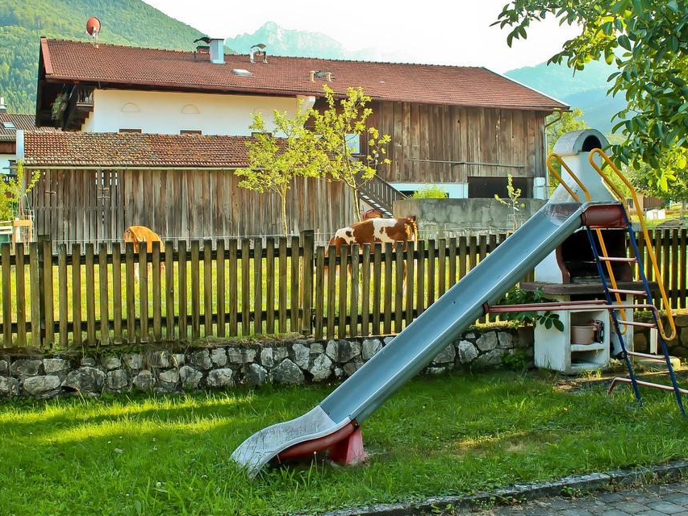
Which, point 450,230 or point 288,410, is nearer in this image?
point 288,410

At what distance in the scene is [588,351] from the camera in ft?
28.1

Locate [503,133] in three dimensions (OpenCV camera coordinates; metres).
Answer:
(8.26, -6.46, 38.70)

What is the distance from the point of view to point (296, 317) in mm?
8098

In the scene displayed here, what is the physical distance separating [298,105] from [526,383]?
1127 inches

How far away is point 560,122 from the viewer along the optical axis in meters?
56.2

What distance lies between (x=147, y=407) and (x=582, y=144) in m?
4.89

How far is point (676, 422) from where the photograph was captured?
6195 mm

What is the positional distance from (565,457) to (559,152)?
3290mm

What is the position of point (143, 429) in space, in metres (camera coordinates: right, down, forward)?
(-1.67, 1.42, 6.13)

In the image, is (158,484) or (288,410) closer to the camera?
(158,484)

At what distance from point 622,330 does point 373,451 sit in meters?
4.42

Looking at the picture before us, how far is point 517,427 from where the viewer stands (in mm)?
6315

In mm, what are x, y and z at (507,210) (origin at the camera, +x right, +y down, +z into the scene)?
(6007, -1736, 27500)

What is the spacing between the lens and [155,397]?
725 centimetres

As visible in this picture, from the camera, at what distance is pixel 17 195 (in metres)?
40.4

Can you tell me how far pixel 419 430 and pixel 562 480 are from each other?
4.63 ft

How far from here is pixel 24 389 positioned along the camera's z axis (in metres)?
7.07

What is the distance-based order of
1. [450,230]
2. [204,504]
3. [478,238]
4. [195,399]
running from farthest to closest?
[450,230] → [478,238] → [195,399] → [204,504]

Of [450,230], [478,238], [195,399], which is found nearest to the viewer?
[195,399]

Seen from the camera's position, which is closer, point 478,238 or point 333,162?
point 478,238

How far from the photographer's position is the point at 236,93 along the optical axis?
34.2 m

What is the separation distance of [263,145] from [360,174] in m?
7.16
